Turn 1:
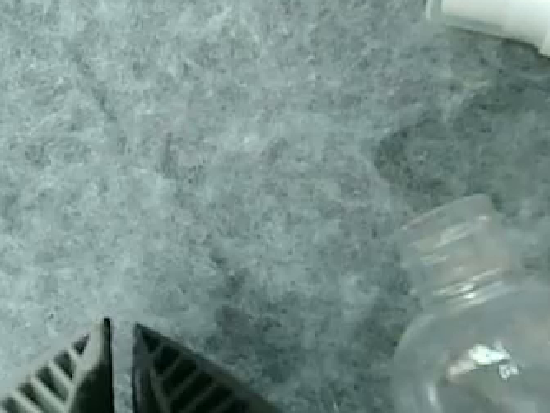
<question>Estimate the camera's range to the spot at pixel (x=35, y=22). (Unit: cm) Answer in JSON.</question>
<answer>{"value_cm": 17.3}</answer>
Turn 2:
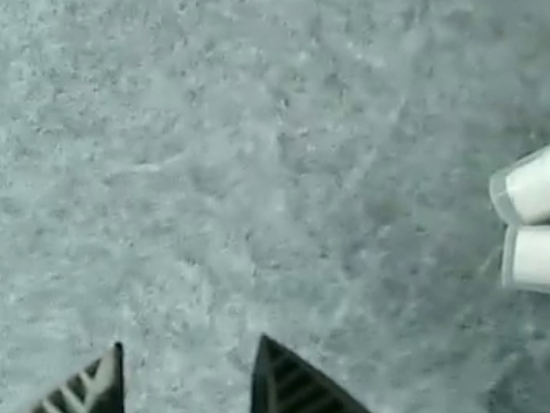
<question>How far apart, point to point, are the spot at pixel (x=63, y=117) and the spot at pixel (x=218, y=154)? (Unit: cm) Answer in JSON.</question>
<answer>{"value_cm": 5.3}</answer>
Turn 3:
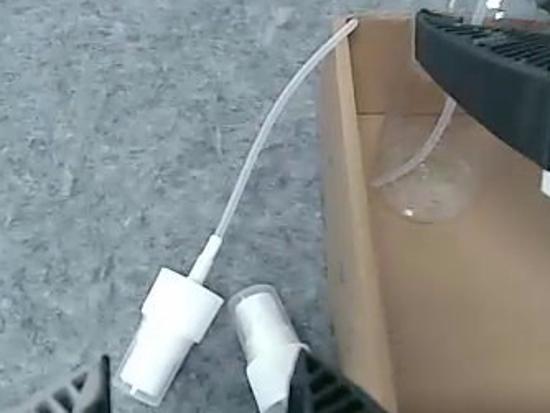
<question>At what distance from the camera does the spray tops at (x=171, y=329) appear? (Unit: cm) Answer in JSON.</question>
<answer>{"value_cm": 23.8}</answer>
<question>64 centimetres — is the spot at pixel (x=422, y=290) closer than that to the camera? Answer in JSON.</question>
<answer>{"value": true}</answer>
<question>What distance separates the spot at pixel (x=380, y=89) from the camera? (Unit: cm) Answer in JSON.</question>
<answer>{"value_cm": 31.4}</answer>
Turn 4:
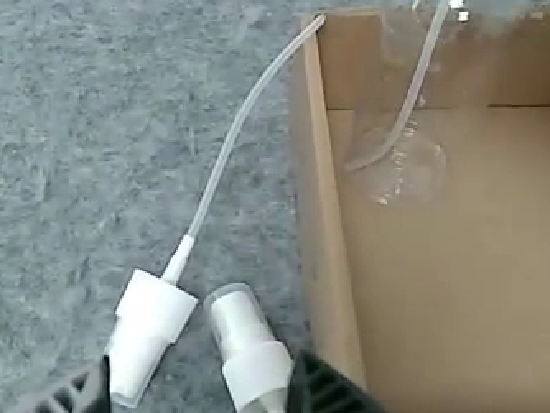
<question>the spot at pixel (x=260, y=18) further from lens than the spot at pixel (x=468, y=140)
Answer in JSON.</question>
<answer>{"value": true}</answer>
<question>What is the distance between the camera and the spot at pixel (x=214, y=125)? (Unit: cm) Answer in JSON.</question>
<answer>{"value_cm": 35.3}</answer>
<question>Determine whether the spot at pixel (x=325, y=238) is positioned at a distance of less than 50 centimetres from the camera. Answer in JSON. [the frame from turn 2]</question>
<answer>{"value": true}</answer>
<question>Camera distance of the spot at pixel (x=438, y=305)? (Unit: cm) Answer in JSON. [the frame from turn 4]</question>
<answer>{"value_cm": 31.1}</answer>
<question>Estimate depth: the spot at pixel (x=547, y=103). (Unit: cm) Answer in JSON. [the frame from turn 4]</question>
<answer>{"value_cm": 36.8}</answer>
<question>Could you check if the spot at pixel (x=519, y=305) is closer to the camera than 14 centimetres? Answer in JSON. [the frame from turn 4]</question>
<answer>{"value": false}</answer>
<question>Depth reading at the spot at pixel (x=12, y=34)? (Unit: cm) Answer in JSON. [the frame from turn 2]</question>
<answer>{"value_cm": 24.2}</answer>
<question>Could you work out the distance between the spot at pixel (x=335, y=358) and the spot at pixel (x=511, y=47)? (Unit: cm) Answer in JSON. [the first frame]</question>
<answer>{"value_cm": 7.9}</answer>
